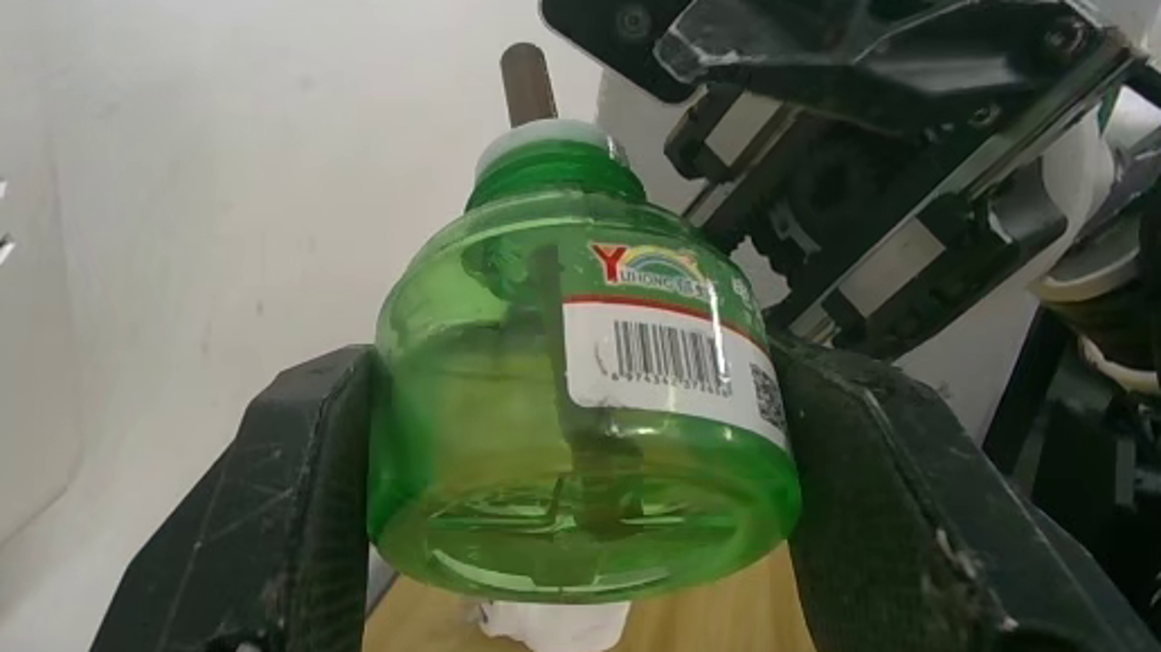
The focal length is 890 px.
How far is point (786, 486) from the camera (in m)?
0.082
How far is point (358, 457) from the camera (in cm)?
8.6
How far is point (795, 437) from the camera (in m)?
0.087
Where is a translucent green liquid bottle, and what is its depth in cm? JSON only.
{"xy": [577, 435], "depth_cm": 7.6}
